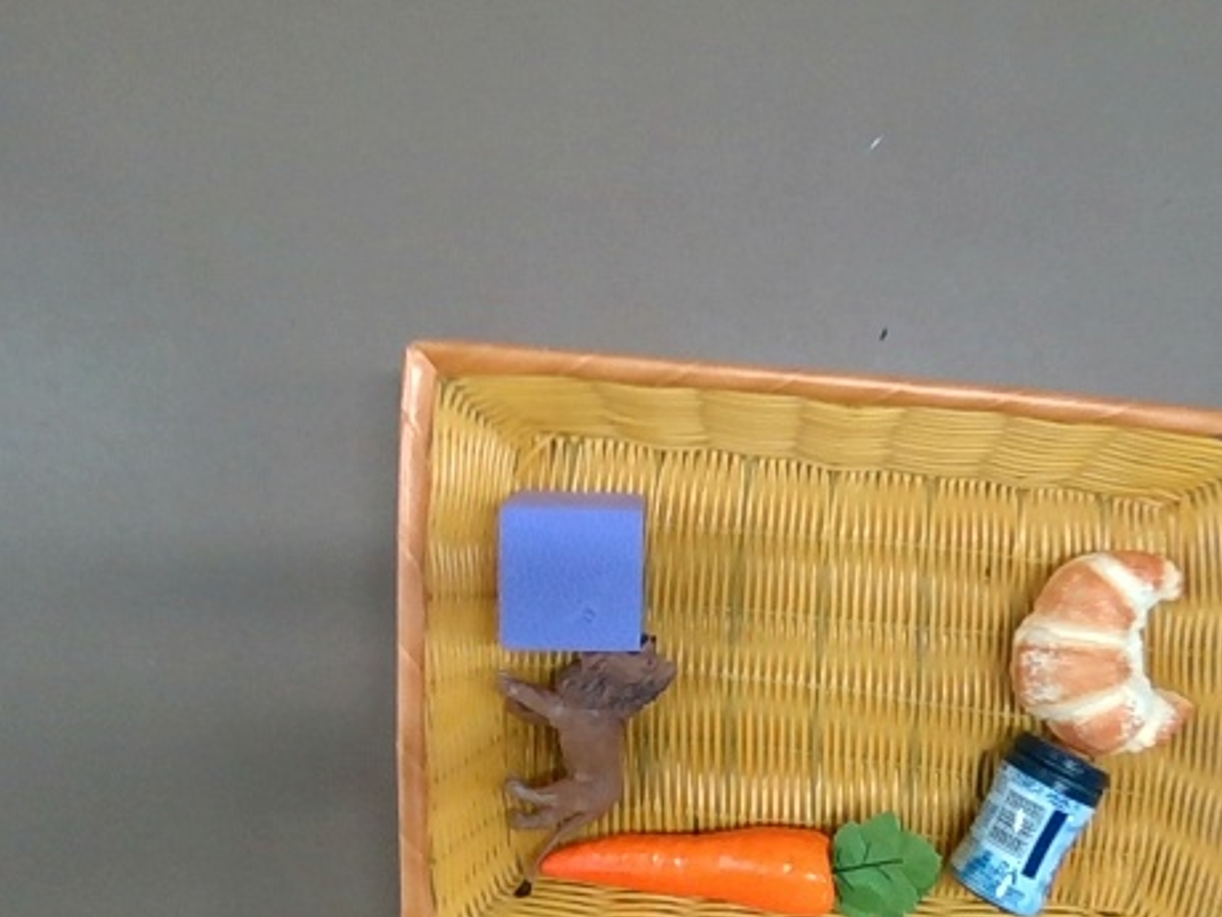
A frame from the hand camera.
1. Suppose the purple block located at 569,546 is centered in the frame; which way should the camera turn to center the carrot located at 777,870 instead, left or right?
right
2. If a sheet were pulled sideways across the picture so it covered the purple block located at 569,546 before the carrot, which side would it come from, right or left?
left
